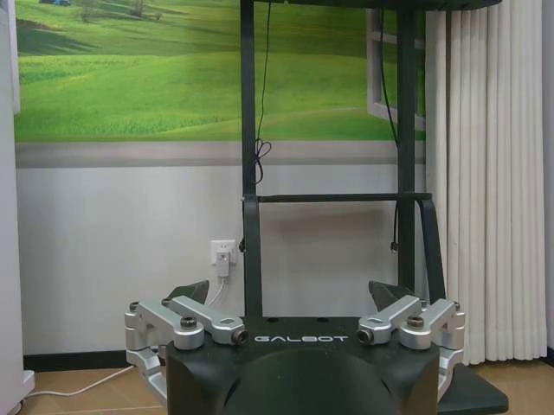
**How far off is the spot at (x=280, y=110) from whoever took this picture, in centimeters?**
117.1cm

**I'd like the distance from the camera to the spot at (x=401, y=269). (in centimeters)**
112.6cm

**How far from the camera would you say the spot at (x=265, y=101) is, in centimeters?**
116.4cm

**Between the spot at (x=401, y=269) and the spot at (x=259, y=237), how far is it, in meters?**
0.527m

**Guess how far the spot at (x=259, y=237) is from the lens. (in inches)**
35.8in

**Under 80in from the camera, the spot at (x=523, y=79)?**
yes

